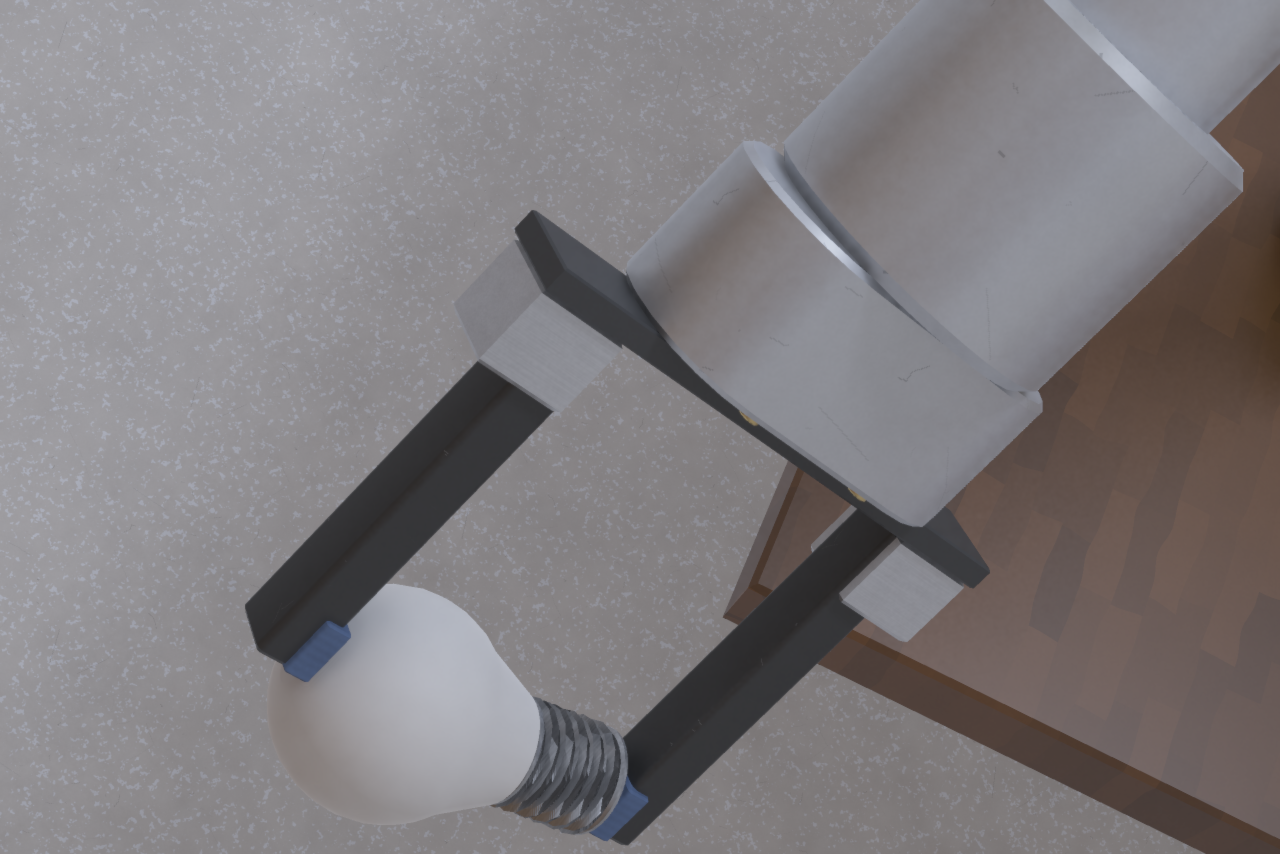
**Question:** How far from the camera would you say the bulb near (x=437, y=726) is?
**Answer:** 53.1 centimeters

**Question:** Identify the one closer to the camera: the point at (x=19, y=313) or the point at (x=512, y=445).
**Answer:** The point at (x=512, y=445)

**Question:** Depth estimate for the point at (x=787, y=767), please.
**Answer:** 152.6 centimeters

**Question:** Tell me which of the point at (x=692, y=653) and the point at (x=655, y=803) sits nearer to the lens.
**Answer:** The point at (x=655, y=803)

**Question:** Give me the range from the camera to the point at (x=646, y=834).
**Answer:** 148.8 centimeters

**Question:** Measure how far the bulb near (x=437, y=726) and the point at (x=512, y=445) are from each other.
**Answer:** 6.1 centimeters

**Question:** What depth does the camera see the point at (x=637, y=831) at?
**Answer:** 58.7 centimeters

